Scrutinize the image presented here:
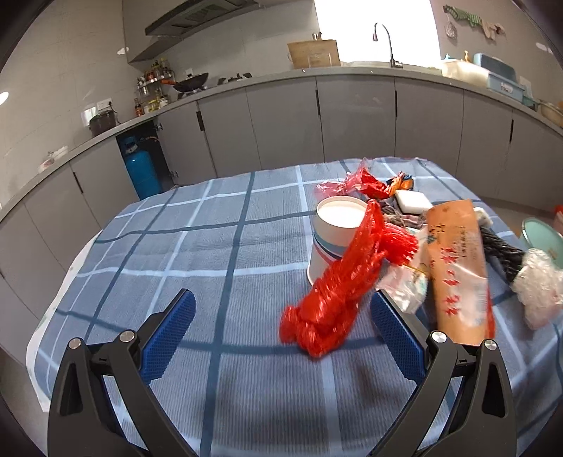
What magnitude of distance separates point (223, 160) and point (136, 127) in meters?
0.880

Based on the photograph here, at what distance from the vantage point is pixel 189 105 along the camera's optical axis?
124.5 cm

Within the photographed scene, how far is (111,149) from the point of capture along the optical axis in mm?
1057

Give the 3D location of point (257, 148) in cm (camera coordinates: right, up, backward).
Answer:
(-16.0, 53.7, -134.5)

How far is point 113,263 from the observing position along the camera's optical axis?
309 millimetres

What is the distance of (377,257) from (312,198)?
0.717 feet

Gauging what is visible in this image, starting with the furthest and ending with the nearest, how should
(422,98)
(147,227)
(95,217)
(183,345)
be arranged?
(95,217), (422,98), (147,227), (183,345)

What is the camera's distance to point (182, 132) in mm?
1403

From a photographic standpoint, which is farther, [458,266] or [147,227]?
[147,227]

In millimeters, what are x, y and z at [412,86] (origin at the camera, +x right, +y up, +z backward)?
(681, 755, -789)

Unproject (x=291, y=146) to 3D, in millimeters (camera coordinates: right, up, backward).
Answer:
(61, 519, -1264)

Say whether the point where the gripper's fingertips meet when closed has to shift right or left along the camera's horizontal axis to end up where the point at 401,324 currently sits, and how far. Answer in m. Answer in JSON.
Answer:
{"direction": "right", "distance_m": 0.051}

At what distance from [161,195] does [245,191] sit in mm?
256

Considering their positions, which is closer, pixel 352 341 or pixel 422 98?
pixel 352 341

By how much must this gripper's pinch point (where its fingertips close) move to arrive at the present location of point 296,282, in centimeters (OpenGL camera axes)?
(1.7, -2.3, -11.1)

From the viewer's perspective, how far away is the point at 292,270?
25.7cm

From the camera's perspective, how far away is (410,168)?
0.429 m

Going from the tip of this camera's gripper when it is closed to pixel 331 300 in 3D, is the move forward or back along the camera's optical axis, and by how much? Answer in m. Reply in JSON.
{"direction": "forward", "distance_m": 0.027}

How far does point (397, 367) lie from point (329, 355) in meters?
0.064

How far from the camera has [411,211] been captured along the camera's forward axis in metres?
0.274

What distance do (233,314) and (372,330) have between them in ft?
0.472

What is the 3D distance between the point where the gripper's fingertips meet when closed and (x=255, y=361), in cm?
9.8

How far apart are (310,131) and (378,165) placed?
2.749 feet

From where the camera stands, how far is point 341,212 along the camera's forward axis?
0.189 metres

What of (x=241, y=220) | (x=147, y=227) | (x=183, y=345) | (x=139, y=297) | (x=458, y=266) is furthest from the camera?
(x=147, y=227)

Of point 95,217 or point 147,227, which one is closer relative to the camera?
point 147,227

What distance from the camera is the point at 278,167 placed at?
138.6 centimetres
